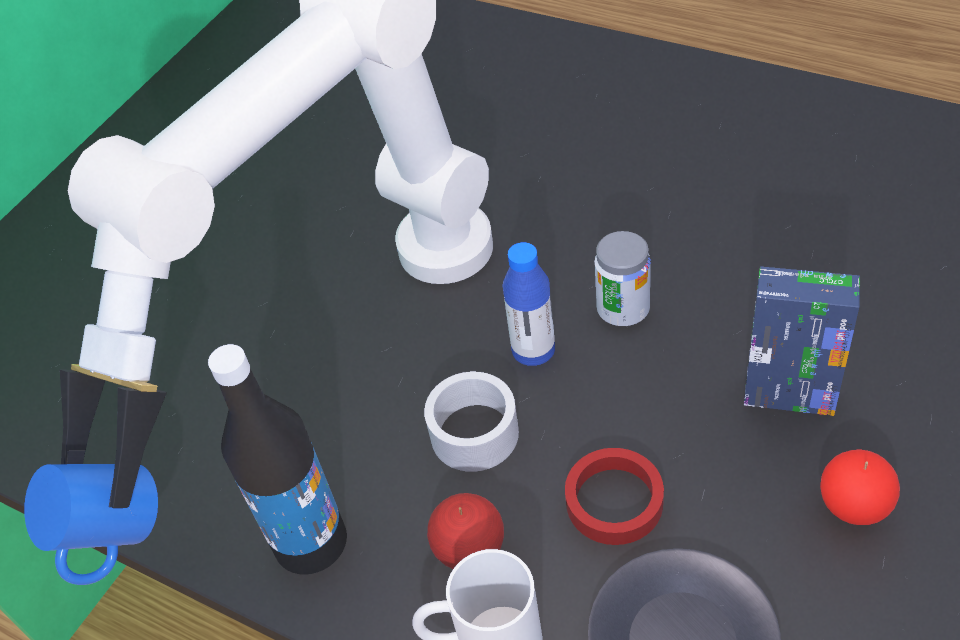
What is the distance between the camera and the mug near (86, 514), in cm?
roughly 98.5 centimeters
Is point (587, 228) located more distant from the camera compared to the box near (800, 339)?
yes
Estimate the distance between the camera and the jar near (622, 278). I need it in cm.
roughly 119.7 centimeters
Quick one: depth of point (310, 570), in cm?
roughly 109.7 centimeters
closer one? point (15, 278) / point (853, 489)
point (853, 489)
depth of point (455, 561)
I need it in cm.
roughly 104.7 centimeters
